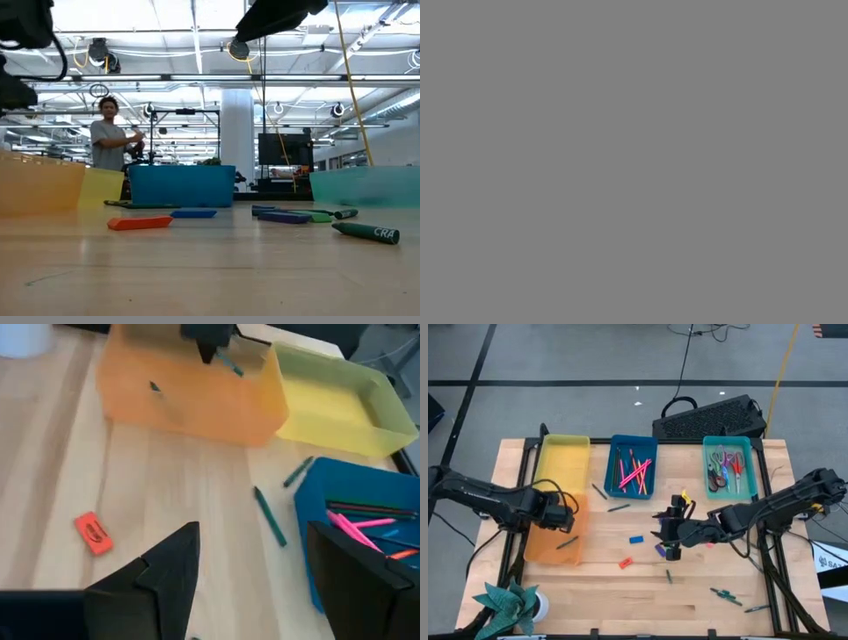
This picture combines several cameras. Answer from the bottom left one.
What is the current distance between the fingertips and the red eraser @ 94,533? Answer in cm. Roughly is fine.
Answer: Around 23 centimeters
